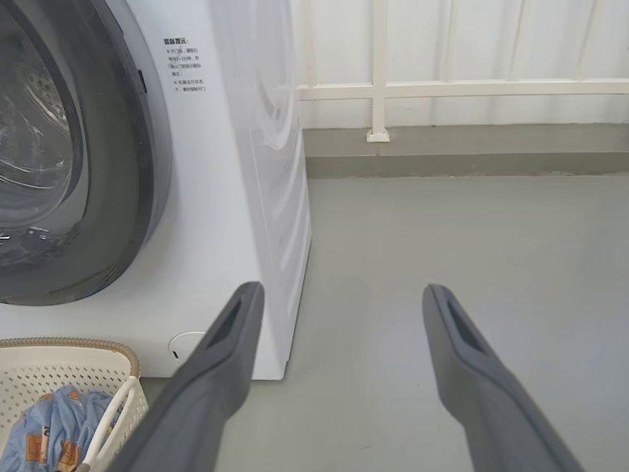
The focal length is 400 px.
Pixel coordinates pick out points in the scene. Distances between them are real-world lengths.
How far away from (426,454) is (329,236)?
1.695 feet

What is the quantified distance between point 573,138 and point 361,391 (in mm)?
995

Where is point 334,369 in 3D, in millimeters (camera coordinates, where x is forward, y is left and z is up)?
(629, -31, -204)

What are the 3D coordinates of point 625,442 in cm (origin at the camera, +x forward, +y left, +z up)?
(49.1, -38.9, -26.0)

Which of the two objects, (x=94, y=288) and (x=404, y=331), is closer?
(x=94, y=288)

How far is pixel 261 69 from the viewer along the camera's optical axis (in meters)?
0.473

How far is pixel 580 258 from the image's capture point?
791mm

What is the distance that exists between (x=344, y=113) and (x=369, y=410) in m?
0.892

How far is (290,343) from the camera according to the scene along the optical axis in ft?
2.128

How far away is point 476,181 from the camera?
3.606ft

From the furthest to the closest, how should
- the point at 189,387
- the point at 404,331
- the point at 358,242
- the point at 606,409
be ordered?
the point at 358,242 → the point at 404,331 → the point at 606,409 → the point at 189,387

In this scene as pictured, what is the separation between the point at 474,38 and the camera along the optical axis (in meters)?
1.074

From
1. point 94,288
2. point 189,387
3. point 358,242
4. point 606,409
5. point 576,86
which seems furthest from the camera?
point 576,86

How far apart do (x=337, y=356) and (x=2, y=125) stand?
53.5cm

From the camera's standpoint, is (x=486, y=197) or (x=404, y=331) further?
(x=486, y=197)

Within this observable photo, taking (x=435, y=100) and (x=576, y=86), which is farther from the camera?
(x=435, y=100)

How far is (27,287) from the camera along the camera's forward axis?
0.477 metres

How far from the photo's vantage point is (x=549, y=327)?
0.657 meters

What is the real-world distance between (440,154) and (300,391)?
765mm

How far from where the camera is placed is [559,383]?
1.873 ft

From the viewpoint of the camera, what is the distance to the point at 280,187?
56.7 centimetres

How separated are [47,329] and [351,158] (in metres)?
0.807

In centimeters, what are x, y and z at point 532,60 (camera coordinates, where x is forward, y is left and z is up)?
(107.8, -59.9, 48.3)
